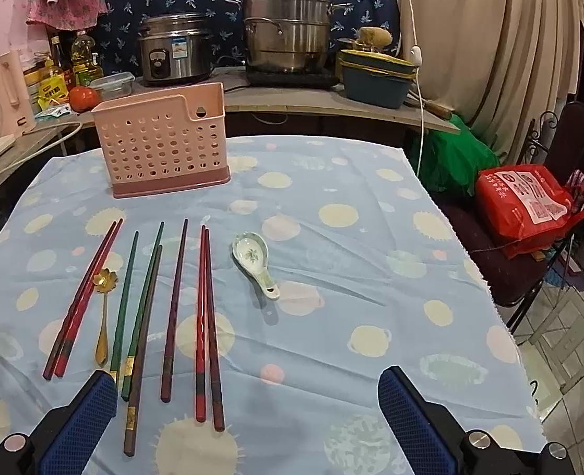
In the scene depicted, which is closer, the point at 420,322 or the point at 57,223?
the point at 420,322

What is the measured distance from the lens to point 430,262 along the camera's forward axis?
1.202ft

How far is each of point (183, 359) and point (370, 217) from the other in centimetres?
29.7

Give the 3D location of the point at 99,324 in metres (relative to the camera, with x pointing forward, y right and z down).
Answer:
(0.264, -0.185, 0.081)

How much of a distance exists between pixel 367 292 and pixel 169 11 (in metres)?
1.309

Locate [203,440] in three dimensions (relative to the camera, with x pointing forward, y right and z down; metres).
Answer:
(0.193, -0.061, 0.145)

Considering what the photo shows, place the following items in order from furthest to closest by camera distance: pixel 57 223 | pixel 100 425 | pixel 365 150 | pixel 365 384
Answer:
pixel 365 150
pixel 57 223
pixel 365 384
pixel 100 425

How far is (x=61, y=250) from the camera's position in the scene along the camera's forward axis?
1.141ft

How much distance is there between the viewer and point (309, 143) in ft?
2.037

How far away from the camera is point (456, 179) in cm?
95.1

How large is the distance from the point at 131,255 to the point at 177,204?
0.116 m

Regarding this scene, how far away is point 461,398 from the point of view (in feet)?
0.754

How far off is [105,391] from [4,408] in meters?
0.236

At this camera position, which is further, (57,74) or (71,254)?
(57,74)

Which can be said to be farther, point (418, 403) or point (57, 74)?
point (57, 74)

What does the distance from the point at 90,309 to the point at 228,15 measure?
125.2cm

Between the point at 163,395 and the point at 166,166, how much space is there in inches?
13.03

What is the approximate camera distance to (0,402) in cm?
17.6

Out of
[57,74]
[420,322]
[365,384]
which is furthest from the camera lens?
[57,74]

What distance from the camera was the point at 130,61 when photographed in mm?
1143

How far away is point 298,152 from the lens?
1.912 feet

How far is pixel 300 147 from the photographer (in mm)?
601

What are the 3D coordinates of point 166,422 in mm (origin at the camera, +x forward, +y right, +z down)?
(200, -92, 137)
